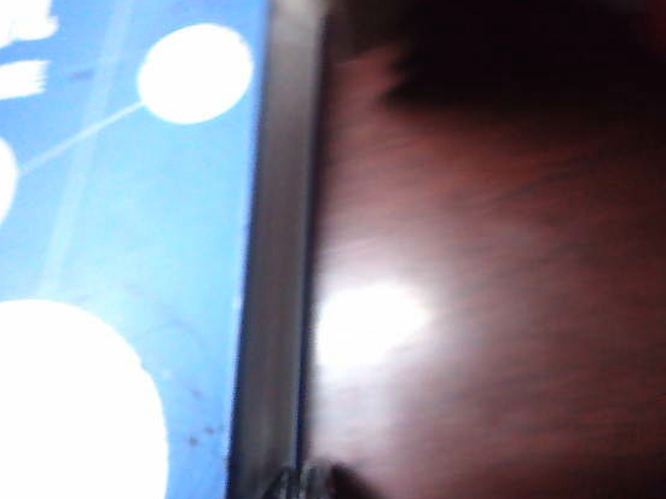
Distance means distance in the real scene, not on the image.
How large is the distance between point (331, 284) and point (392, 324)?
0.016 m

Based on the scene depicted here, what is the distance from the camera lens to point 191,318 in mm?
102

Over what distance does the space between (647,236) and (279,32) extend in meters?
0.087

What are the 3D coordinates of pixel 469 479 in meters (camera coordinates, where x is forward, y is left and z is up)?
(0.099, -0.025, -0.042)

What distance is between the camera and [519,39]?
120 millimetres

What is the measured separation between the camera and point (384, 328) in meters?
0.112

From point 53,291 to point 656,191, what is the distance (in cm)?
11.7

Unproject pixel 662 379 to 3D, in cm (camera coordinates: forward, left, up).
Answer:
(9.3, -5.7, -2.2)

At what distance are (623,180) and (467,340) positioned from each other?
0.140 ft

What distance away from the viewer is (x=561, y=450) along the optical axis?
9.6 cm

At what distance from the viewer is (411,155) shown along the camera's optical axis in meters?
0.121

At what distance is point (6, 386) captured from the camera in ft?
0.341

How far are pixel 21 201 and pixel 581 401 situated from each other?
11.9cm

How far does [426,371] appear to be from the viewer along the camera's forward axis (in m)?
0.107

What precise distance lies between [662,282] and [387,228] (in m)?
0.053

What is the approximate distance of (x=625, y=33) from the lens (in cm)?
11.3

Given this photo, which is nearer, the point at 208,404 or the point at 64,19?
the point at 208,404

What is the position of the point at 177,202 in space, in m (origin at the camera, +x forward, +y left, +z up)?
(0.112, 0.031, 0.009)

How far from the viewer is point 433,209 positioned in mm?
116

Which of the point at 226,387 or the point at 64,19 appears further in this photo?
the point at 64,19

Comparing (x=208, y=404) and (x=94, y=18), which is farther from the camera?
(x=94, y=18)
